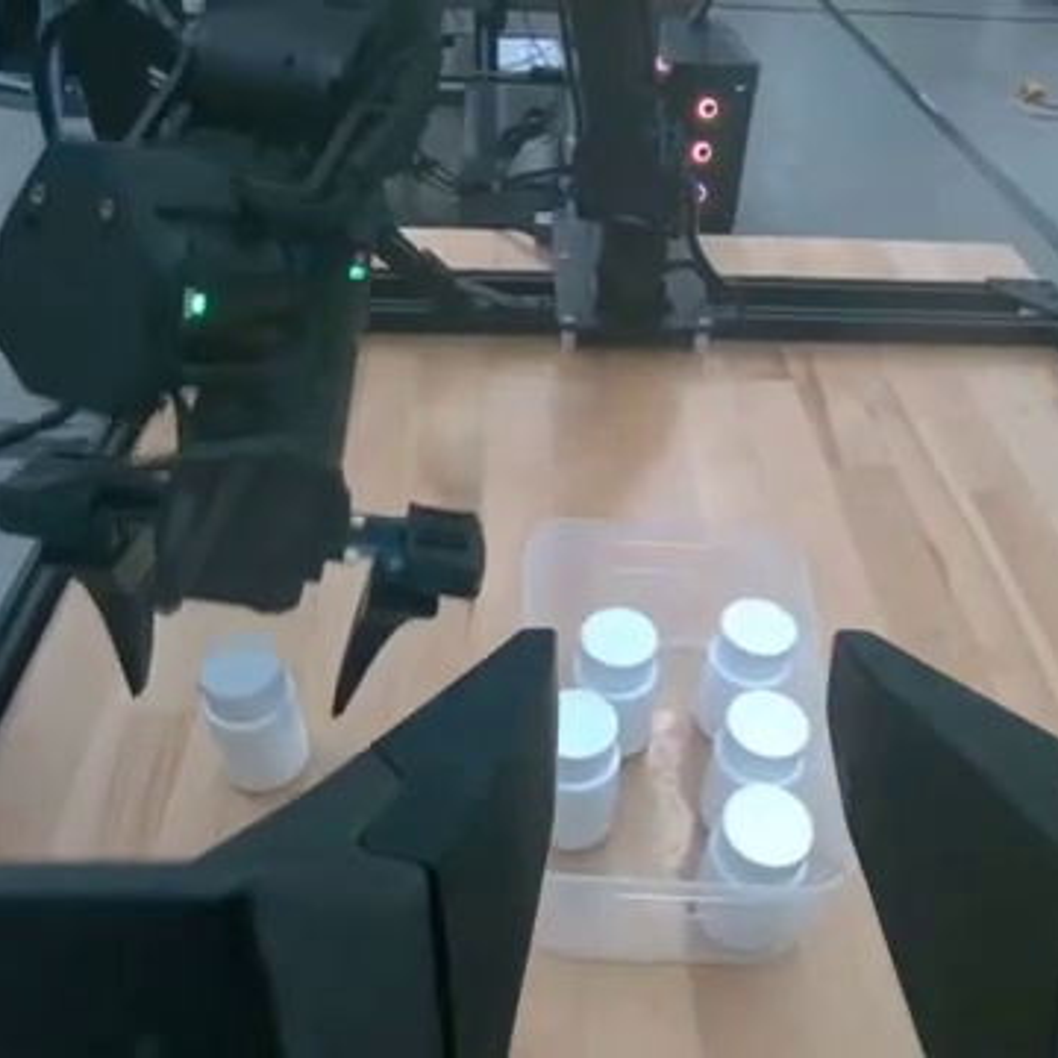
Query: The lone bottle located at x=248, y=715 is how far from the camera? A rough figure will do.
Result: About 0.42 metres.
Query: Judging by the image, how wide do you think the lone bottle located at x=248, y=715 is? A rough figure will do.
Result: About 0.04 metres.
